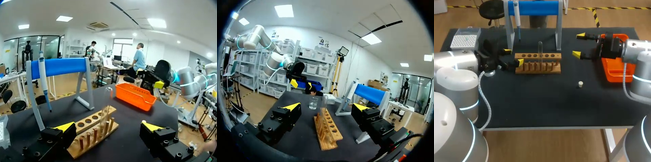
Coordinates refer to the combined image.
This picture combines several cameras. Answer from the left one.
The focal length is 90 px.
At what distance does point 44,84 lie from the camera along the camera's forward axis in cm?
25.0

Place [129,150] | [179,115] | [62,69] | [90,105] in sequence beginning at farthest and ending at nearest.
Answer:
[179,115] → [90,105] → [62,69] → [129,150]

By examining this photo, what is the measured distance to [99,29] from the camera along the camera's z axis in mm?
4493

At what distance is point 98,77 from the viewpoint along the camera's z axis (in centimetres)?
268.3

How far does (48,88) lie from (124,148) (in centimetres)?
282.8

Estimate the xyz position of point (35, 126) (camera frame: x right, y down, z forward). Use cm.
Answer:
(-31.8, 18.8, 24.9)

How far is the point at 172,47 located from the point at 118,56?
358.6 centimetres

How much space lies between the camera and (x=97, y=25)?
382.7 cm

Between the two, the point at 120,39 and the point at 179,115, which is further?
the point at 120,39

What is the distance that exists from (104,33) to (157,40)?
3156mm

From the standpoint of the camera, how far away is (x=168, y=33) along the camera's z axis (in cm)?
265.8

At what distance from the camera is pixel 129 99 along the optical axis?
1.905 ft

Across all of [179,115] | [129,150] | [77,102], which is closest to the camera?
[129,150]

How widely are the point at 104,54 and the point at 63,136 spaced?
3528 millimetres

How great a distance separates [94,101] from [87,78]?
19.0 cm

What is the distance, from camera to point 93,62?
328.9cm

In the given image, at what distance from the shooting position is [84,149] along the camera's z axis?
0.216 metres

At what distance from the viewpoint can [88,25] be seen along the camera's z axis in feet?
12.407

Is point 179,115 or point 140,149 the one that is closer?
point 140,149

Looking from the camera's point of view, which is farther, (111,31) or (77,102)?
(111,31)

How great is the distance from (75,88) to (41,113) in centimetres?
232.1

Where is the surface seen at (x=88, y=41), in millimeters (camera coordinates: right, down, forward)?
(-1178, -2417, 4980)

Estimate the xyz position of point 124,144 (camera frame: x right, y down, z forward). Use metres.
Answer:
(0.062, 0.237, 0.270)
